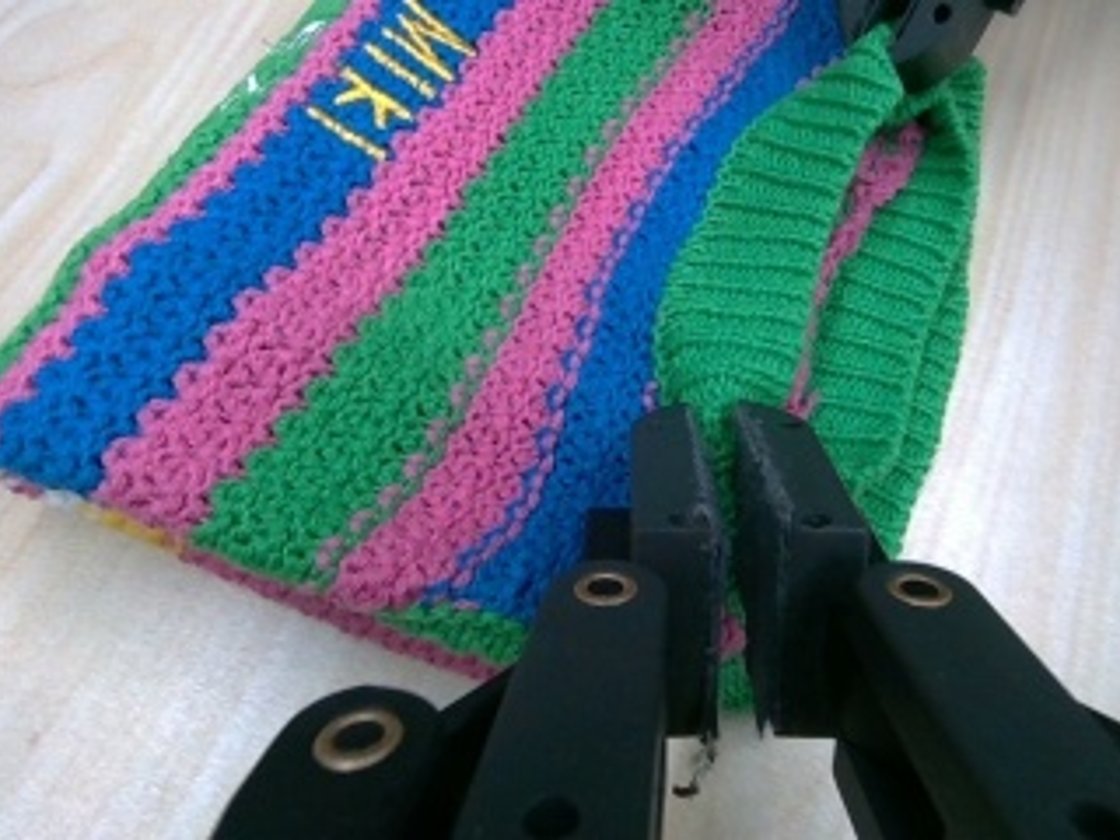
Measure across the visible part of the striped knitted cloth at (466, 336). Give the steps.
Actual span ≈ 13.3 cm
Opposite edges: (8, 336), (960, 336)
Span in pixels = 960 − 8 = 952 px
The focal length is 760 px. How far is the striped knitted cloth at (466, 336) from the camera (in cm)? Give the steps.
Distance = focal length × actual span / span in pixels = 760 × 13.3 / 952 = 10.6 cm
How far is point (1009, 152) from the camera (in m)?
0.167
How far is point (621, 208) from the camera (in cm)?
11.9
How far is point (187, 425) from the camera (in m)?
0.086
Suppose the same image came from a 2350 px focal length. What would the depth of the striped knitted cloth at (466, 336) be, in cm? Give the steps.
Distance = focal length × actual span / span in pixels = 2350 × 13.3 / 952 = 32.8 cm
